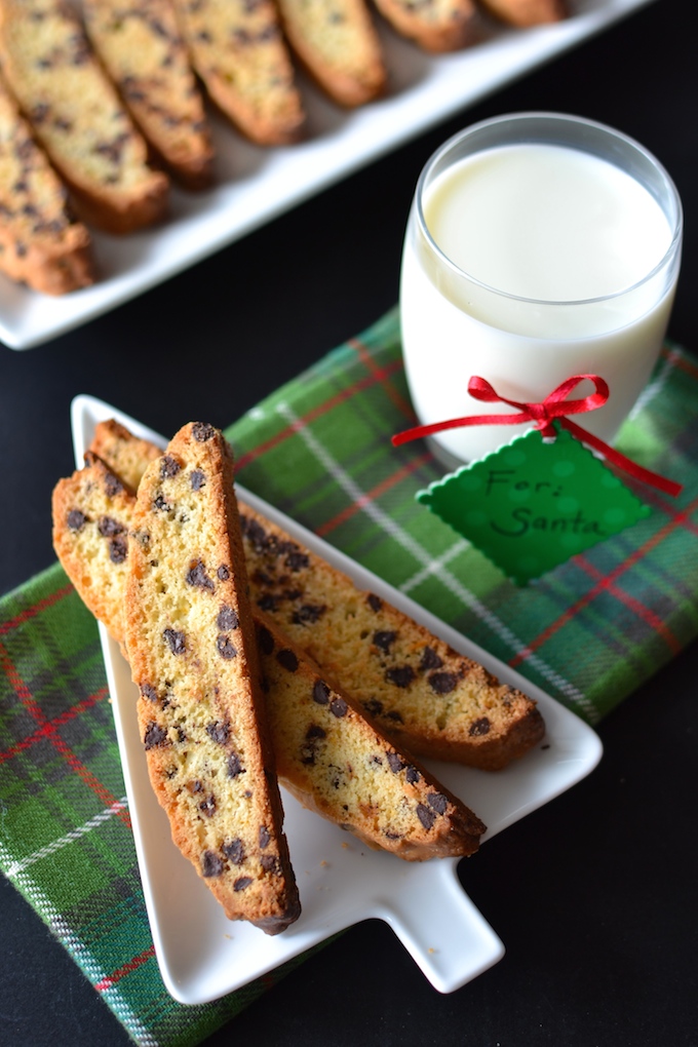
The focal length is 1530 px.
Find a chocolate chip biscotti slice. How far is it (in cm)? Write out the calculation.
Location: (204, 683)
Edge pixels: (179, 431), (242, 918)
Size in pixels = √((242 - 179)² + (918 - 431)²) = 491 px
Actual size ≈ 12.8 cm
Depth = focal length × actual size / size in pixels = 1530 × 12.8 / 491 = 39.9 cm
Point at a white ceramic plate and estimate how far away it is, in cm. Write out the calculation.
Location: (322, 844)
Edge pixels: (117, 731), (502, 948)
Size in pixels = √((502 - 117)² + (948 - 731)²) = 442 px
Actual size ≈ 11.7 cm
Depth = focal length × actual size / size in pixels = 1530 × 11.7 / 442 = 40.5 cm
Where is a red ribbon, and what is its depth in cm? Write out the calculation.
Location: (545, 423)
Edge pixels: (394, 435), (682, 486)
Size in pixels = √((682 - 394)² + (486 - 435)²) = 292 px
Actual size ≈ 8.2 cm
Depth = focal length × actual size / size in pixels = 1530 × 8.2 / 292 = 43.0 cm
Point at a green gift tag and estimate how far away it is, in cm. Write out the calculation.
Location: (534, 503)
Edge pixels: (419, 501), (645, 505)
Size in pixels = √((645 - 419)² + (505 - 501)²) = 226 px
Actual size ≈ 6.6 cm
Depth = focal length × actual size / size in pixels = 1530 × 6.6 / 226 = 44.7 cm
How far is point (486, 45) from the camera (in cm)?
56.7
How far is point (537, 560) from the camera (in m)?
0.465
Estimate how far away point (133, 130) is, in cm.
53.2
